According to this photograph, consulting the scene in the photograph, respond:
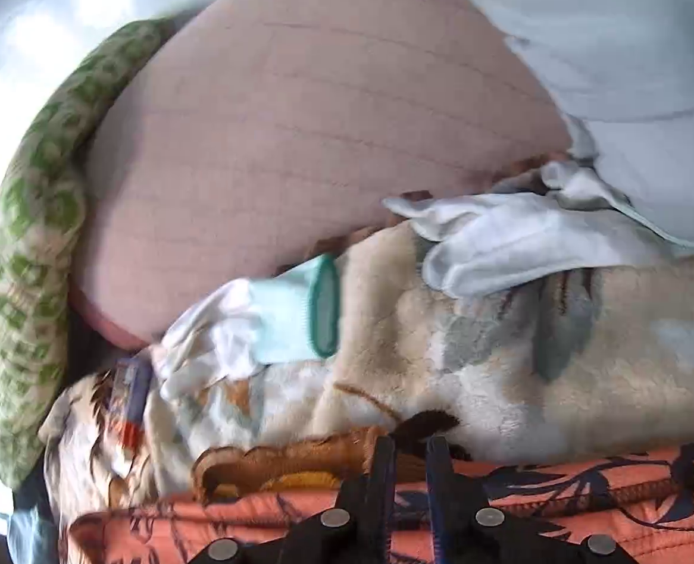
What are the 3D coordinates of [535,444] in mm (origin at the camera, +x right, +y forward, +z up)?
(81, 131, -69)

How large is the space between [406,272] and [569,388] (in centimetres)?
10.3

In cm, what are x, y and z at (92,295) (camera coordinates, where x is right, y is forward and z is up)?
(-28.5, 33.7, 0.0)

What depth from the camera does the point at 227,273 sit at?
0.908 feet

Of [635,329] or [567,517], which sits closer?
[567,517]

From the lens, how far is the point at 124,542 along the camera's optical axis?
0.214 metres

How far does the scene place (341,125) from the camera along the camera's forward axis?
20.5 centimetres

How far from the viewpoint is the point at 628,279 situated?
13.8 centimetres

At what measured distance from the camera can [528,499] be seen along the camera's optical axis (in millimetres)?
107

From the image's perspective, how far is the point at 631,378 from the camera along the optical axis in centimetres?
12.0

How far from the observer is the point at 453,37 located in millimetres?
158

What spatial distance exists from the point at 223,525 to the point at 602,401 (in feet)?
0.706

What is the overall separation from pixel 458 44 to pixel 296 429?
236mm

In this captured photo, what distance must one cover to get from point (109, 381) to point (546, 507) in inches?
18.19

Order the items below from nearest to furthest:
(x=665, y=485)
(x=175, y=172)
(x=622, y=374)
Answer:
(x=665, y=485), (x=622, y=374), (x=175, y=172)

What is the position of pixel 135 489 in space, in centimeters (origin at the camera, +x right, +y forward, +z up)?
(-22.5, 28.1, -19.1)

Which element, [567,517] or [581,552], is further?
[567,517]

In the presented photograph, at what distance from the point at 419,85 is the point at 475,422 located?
17.7 cm

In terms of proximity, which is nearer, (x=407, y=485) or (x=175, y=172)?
(x=407, y=485)

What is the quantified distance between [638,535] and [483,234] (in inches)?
5.74

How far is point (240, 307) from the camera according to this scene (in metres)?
0.247

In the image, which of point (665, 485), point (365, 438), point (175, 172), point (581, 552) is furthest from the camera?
point (175, 172)

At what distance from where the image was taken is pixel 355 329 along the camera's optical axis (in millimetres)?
204
